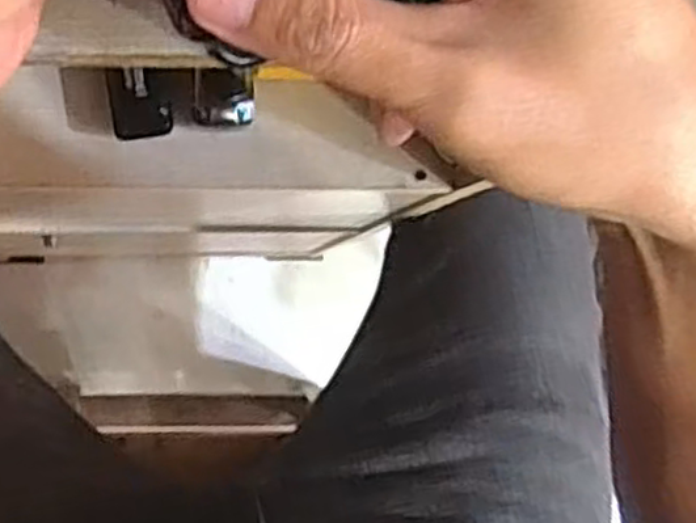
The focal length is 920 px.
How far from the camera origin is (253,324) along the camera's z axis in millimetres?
1164

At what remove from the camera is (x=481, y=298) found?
62.1 cm

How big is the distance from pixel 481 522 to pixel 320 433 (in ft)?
0.335

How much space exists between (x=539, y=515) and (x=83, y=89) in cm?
36.6

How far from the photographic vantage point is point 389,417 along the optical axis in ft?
1.926

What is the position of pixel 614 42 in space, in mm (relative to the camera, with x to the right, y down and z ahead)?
(57, -48, 210)

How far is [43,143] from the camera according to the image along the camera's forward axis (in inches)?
20.75

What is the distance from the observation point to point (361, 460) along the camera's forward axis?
0.572m

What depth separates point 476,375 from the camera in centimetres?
60.2

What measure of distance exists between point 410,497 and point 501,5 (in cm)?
40.5

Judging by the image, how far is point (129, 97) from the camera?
498 mm

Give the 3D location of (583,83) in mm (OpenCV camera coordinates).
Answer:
(51, -40, 212)

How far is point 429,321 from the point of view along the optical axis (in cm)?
62.4

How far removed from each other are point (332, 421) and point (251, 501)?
7.2 cm

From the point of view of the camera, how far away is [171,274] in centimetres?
113.4

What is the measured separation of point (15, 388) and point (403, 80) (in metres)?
0.472

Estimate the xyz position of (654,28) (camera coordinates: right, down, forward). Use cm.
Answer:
(6.6, -5.2, 21.2)
